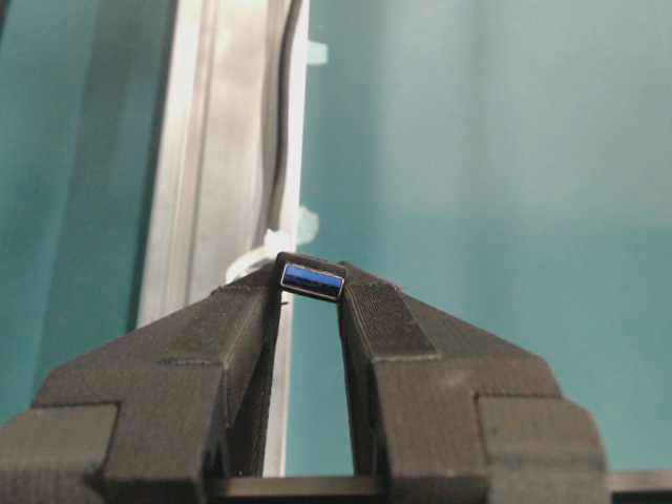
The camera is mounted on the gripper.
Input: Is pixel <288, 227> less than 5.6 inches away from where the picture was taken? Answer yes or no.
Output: no
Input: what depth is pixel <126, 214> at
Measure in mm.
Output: Close to 299 millimeters.
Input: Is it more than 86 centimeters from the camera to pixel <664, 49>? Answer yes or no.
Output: no
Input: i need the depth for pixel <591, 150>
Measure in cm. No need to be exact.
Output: The camera is 34 centimeters from pixel <591, 150>.
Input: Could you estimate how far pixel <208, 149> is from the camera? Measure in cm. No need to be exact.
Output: 30 centimeters, roughly.
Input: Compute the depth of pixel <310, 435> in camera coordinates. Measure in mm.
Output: Maybe 276 millimeters.
